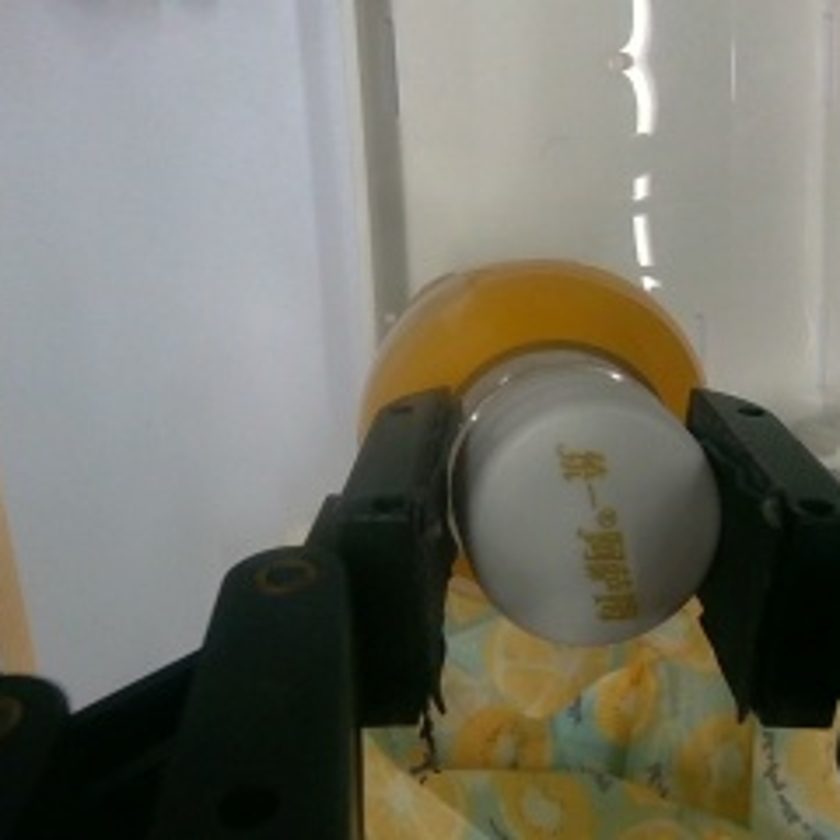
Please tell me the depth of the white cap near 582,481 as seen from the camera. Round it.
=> The depth is 9 centimetres.
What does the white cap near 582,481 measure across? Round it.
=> Around 3 centimetres, I'd say.
